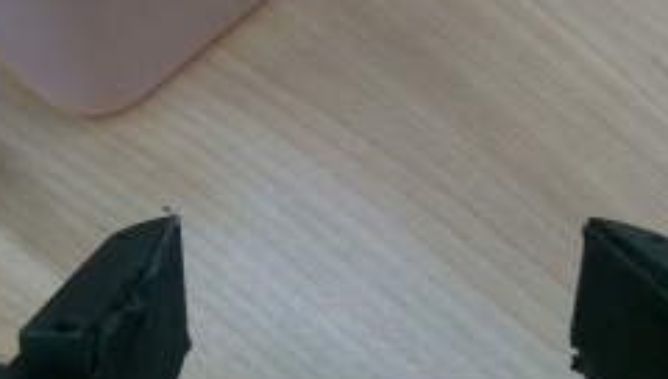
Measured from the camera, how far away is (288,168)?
18.8cm

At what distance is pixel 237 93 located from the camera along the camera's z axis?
196mm

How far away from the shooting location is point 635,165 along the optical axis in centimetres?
20.5

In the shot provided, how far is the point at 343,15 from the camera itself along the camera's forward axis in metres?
0.21

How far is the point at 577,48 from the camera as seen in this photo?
222 mm

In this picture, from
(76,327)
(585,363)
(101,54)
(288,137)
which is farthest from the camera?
(288,137)

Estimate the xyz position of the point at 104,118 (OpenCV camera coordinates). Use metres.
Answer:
(-0.071, -0.022, 0.187)

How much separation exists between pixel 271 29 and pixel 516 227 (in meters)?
0.10

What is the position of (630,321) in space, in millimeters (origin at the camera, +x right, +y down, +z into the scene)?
(41, 18, 83)

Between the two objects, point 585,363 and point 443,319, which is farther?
point 443,319

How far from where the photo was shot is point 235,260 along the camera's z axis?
17.4 centimetres

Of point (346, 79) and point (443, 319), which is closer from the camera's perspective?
point (443, 319)

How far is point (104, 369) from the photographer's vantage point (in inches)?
2.64

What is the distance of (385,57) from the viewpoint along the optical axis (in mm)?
209

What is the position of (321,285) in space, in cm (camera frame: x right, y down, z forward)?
(-0.4, 2.8, 17.4)

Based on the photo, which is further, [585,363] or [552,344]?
[552,344]

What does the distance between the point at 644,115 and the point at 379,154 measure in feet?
0.32

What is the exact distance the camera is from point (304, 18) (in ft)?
0.69

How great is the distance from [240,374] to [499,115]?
4.68 inches

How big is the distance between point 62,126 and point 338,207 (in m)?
0.09

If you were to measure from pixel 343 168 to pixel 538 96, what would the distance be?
7.5cm

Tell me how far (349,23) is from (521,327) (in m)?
0.12

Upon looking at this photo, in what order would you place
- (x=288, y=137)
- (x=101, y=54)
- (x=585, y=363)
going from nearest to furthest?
(x=585, y=363) < (x=101, y=54) < (x=288, y=137)
